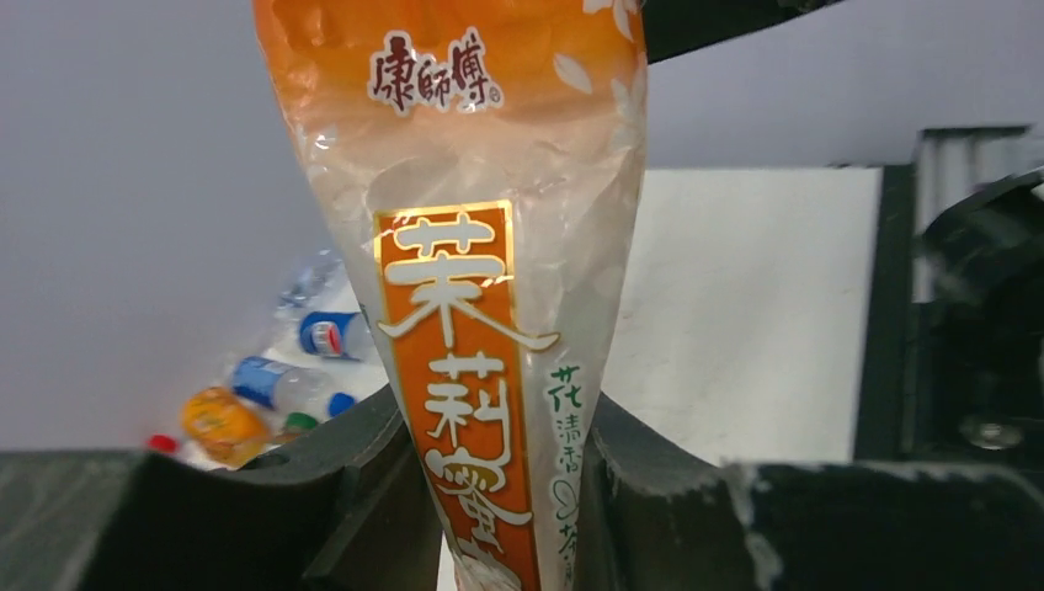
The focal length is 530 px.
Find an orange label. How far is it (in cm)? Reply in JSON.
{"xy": [443, 246], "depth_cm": 7.6}
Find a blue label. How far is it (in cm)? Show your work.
Position in the image: (259, 372)
Endpoints: (251, 399), (267, 359)
Size in pixels = √((267 − 251)² + (399 − 359)²) = 43 px
Actual size ≈ 4.9 cm
Depth = focal length × actual size ÷ size in pixels = 530 × 4.9 ÷ 43 = 60.4 cm
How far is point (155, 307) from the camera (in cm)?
61.5
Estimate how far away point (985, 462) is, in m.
0.367
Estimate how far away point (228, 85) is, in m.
0.655
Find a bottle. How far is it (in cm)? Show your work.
Position in the image: (335, 337)
Endpoints: (334, 358), (336, 313)
Size in pixels = √((336 − 334)² + (358 − 313)²) = 45 px
Actual size ≈ 5.4 cm
Depth = focal length × actual size ÷ size in pixels = 530 × 5.4 ÷ 45 = 63.6 cm
